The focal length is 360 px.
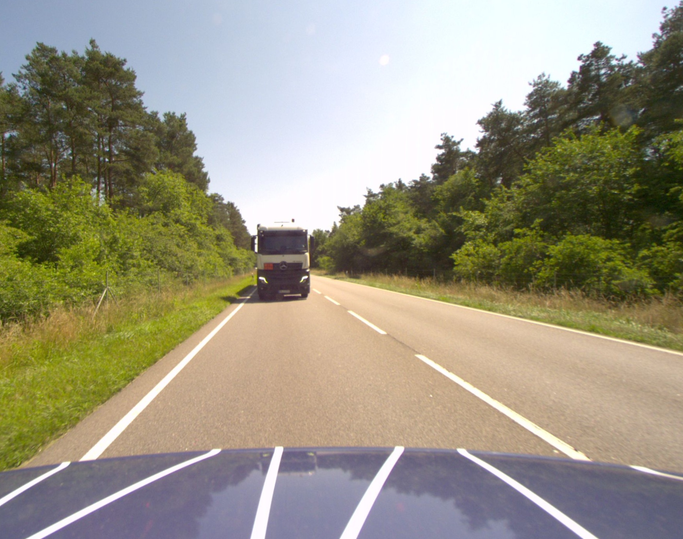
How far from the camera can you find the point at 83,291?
12.0 meters

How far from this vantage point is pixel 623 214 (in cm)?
2330

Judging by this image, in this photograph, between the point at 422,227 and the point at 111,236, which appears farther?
the point at 422,227

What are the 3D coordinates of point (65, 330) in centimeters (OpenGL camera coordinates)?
(-547, -121, -618)

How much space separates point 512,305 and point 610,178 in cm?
1434

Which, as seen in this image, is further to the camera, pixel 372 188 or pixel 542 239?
pixel 372 188

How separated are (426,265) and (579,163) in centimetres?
1548

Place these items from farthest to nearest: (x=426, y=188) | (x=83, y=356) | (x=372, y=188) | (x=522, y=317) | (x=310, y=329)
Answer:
(x=372, y=188) > (x=426, y=188) > (x=522, y=317) > (x=310, y=329) > (x=83, y=356)

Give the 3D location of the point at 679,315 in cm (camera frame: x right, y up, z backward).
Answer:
(735, -104, -946)

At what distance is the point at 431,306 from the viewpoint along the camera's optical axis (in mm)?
14023

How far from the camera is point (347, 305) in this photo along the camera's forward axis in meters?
14.2

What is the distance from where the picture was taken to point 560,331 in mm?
9138

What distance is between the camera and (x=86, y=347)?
674 cm

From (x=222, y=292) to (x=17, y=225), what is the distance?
12269mm

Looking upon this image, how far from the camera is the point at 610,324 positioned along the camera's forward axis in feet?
34.1

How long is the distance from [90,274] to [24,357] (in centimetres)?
1028

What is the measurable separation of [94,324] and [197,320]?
10.3 feet

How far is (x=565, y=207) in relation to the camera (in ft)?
73.2

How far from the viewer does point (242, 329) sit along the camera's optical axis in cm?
911

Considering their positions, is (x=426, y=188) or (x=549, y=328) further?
(x=426, y=188)

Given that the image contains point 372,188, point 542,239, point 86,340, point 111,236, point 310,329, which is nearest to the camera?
point 86,340

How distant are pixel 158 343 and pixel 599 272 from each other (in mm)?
19118

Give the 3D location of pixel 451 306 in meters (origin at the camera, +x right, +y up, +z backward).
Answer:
(3.83, -1.37, -14.06)
